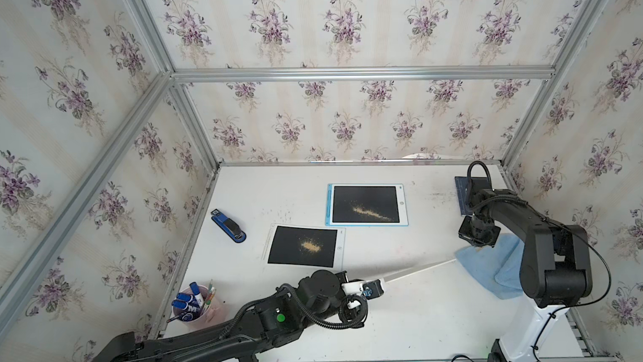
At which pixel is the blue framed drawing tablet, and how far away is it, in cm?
(368, 204), 110.6 cm
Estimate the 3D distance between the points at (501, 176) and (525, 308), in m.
0.746
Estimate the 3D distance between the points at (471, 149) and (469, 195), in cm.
48.5
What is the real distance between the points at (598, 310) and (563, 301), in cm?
43.6
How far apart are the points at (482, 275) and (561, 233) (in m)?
0.430
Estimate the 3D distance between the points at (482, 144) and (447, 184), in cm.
23.9
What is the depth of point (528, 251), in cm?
53.8
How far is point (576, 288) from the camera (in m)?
0.514
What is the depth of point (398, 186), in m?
1.156
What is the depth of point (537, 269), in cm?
51.8
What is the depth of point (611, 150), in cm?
81.1
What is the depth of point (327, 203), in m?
1.105
